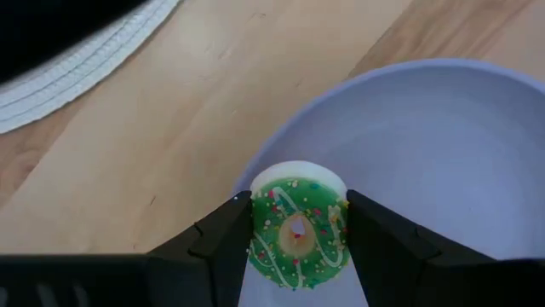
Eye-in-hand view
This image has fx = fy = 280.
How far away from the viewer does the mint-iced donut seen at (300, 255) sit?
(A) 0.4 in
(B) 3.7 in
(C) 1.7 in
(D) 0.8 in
(B) 3.7 in
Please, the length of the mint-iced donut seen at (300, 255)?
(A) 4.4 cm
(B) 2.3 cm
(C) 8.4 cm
(A) 4.4 cm
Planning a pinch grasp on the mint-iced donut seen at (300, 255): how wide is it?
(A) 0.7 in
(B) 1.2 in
(B) 1.2 in
